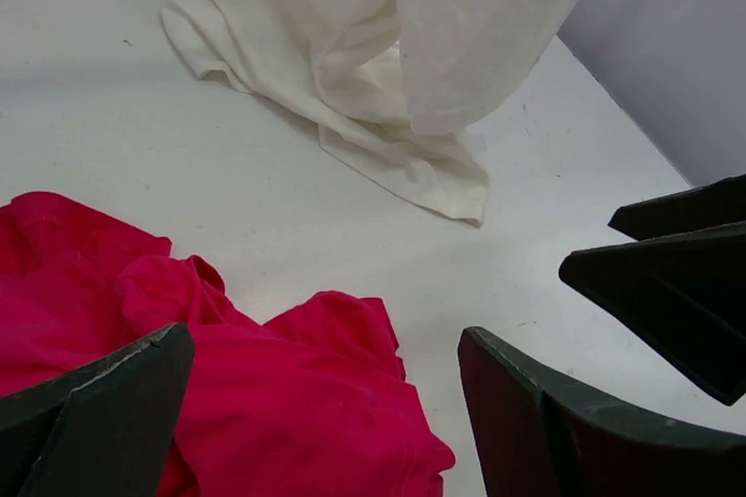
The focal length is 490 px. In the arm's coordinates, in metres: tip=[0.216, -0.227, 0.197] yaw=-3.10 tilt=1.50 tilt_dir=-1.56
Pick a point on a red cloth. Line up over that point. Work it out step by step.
Red cloth: at (307, 460)
Going straight down, the gripper lands at: (272, 423)
Gap right in the image ≈ 0.016 m
Gap up in the image ≈ -0.014 m
Image right, in the arm's axes = (cos(yaw), sin(yaw)) = (cos(-3.10), sin(-3.10)) = (-0.999, -0.042)
Image up, in the arm's axes = (-sin(yaw), cos(yaw)) = (0.042, -0.999)
Move = gap right × image right + gap up × image up = 0.016 × (-0.999, -0.042) + (-0.014) × (0.042, -0.999) = (-0.017, 0.013) m
New position = tip + move = (0.216, -0.227) + (-0.017, 0.013) = (0.199, -0.214) m
Distance to move = √((-0.017)² + 0.013²) = 0.021 m
Lined up before moving (within 0.02 m)? 0.021 ≥ 0.02, so no
